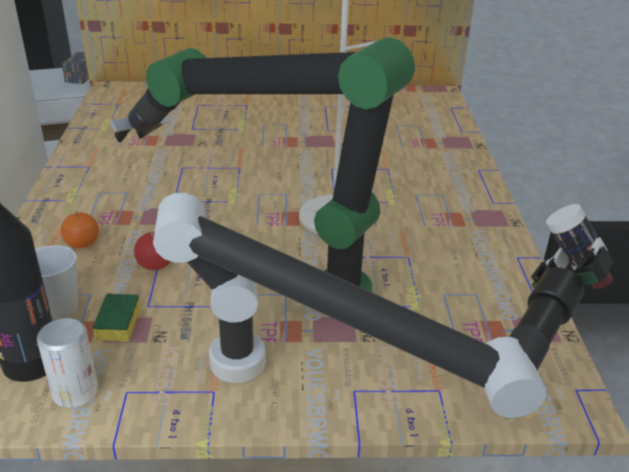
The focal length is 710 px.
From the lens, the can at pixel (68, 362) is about 985 mm away.
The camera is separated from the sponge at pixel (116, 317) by 1158 mm.
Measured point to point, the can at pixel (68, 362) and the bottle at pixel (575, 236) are 737 mm apart.
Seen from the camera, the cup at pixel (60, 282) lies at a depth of 1150 mm.
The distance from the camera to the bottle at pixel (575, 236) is 1021 mm.
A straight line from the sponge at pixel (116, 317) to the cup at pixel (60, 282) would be 106 mm long.
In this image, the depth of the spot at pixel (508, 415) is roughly 860 mm.
